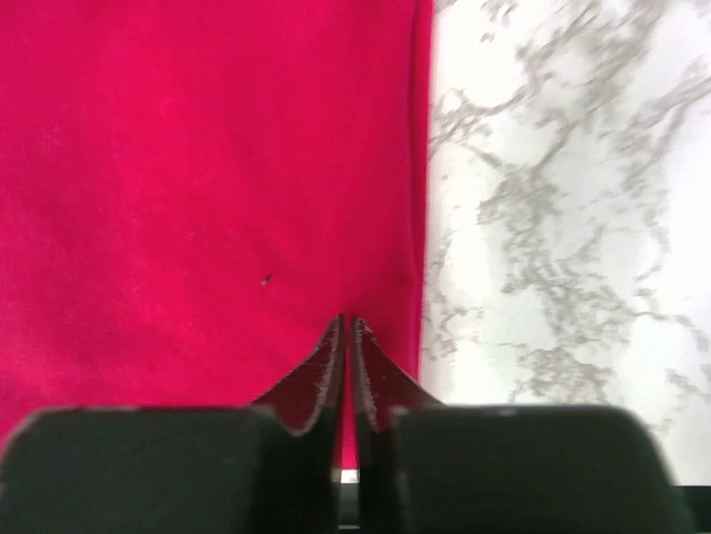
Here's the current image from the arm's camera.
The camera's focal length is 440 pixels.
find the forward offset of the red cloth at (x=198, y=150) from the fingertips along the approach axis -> Approximately 4.6 centimeters
